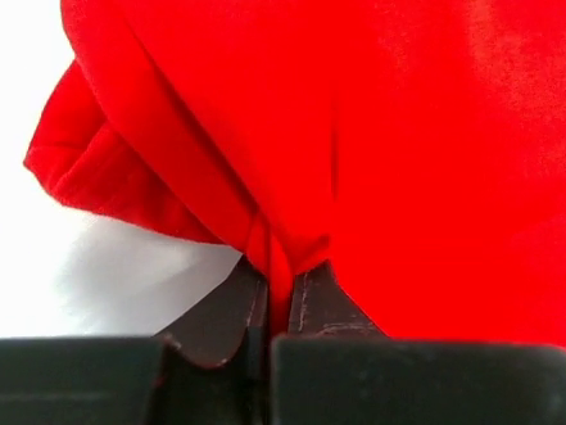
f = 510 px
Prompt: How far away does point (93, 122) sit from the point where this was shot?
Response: approximately 13.2 centimetres

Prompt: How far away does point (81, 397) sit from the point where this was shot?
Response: approximately 3.4 centimetres

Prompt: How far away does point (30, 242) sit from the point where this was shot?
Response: approximately 13.8 centimetres

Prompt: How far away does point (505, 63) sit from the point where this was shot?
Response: approximately 14.7 centimetres

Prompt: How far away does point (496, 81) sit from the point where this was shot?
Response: approximately 14.6 centimetres

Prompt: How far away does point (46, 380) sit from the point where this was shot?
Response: approximately 3.4 centimetres

